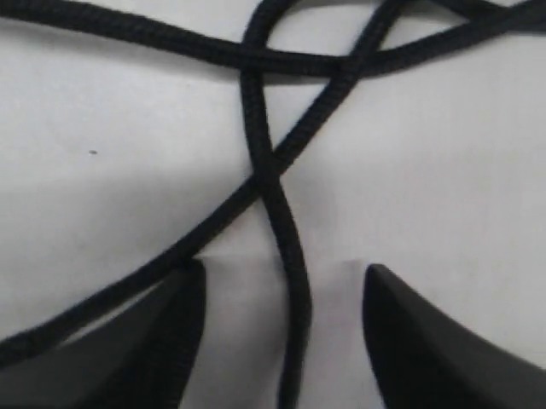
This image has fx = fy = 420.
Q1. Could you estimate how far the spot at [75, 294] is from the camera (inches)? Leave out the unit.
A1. 4.7

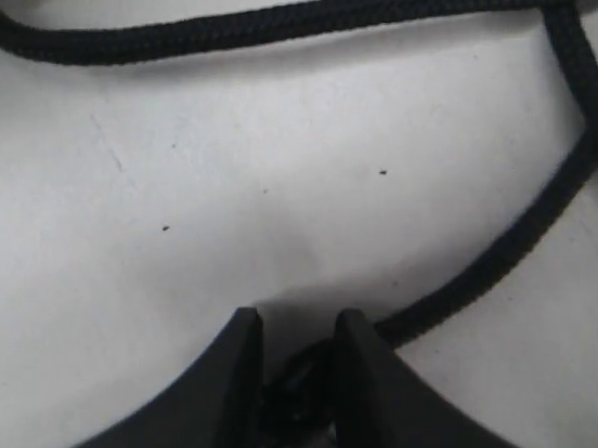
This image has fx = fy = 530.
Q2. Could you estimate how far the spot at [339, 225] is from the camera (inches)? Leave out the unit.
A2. 5.0

